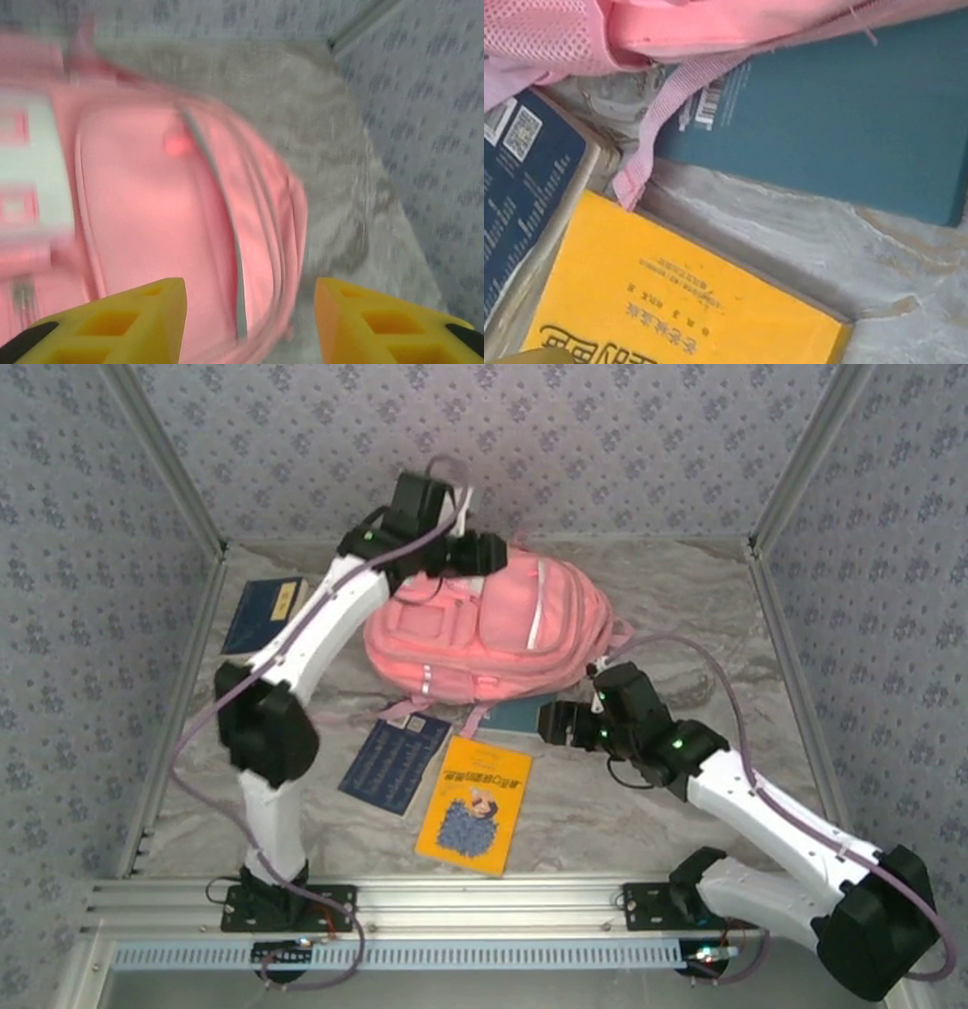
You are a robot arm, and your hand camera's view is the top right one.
In this image, the depth of the teal book at 855,111 is roughly 0.23 metres.
Relative to the camera, the spot at pixel 549,84 sits at a depth of 0.35 metres.
In camera coordinates, the spot at pixel 958,144 has a depth of 0.20 metres.
The distance from the camera to the spot at pixel 639,24 is 0.25 metres.
